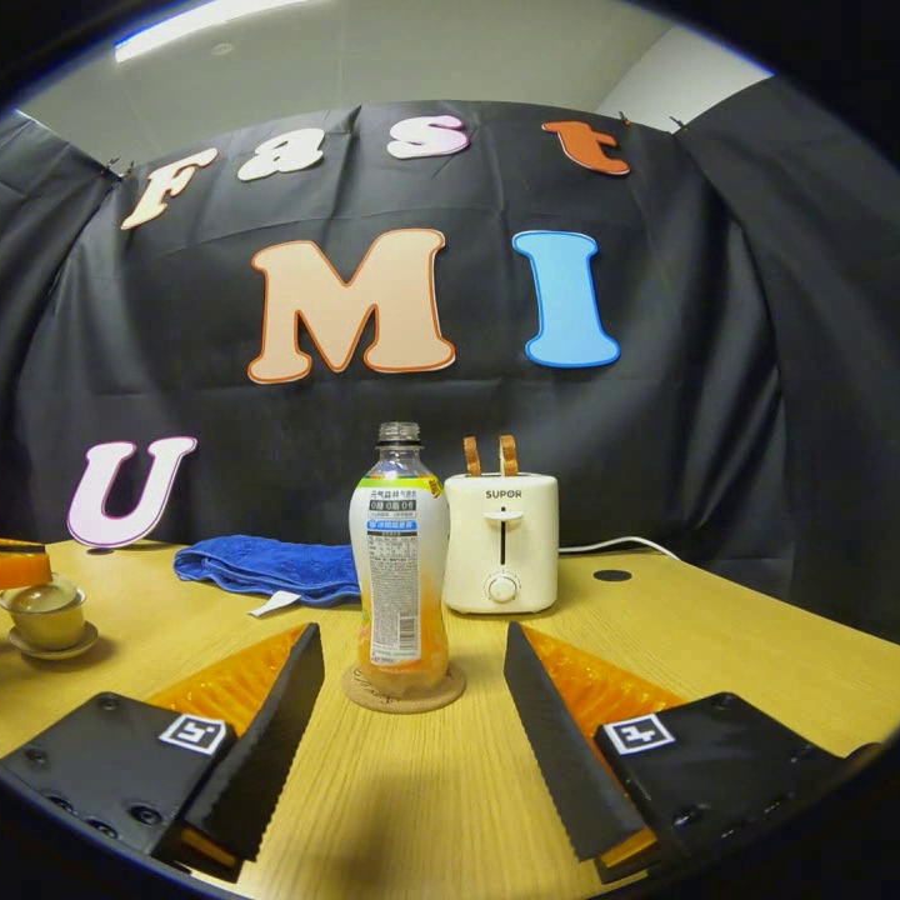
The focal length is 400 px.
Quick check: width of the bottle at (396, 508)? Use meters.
0.054 m

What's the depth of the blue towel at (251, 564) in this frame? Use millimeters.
510 mm

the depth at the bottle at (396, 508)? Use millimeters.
223 mm

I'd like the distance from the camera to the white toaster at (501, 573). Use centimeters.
39.3 cm

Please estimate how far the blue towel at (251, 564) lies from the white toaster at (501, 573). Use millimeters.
343 mm

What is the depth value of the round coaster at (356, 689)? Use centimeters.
25.6 cm

